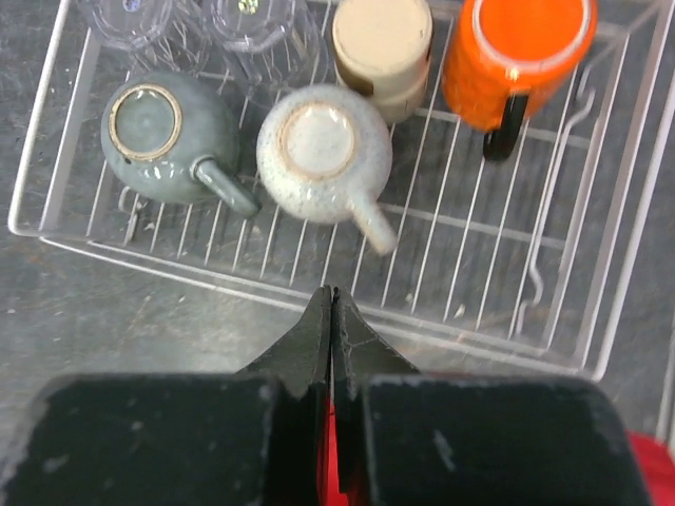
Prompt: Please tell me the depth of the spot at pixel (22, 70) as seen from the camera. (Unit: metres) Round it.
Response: around 0.44 metres

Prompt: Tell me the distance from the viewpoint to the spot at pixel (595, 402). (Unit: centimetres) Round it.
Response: around 3 centimetres

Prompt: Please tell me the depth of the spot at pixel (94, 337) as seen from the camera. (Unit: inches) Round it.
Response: around 17 inches

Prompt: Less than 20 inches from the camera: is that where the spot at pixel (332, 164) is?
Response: yep

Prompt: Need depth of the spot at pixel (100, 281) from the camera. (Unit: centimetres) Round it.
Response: around 42 centimetres

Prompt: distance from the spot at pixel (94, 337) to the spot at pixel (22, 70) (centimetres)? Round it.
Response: around 30 centimetres

